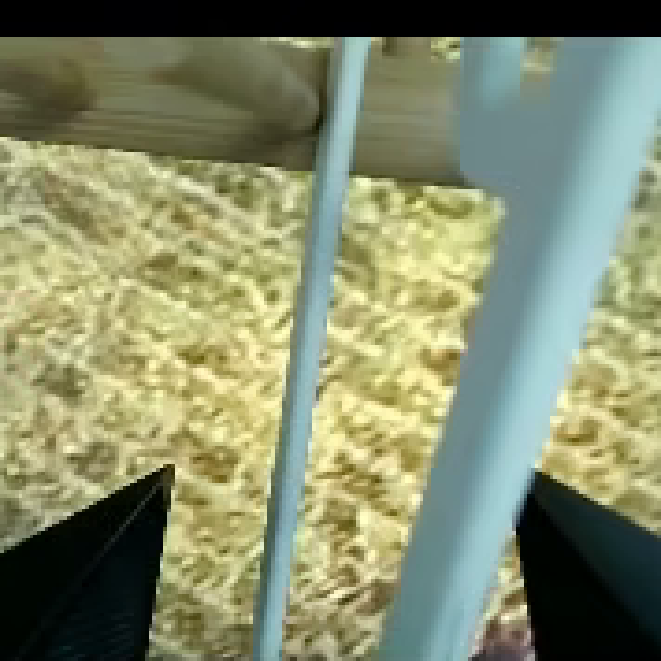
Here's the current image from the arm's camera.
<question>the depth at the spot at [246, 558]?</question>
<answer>0.183 meters</answer>
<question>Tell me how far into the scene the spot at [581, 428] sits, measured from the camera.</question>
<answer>0.170 meters</answer>
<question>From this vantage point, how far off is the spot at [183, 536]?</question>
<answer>0.184 meters</answer>
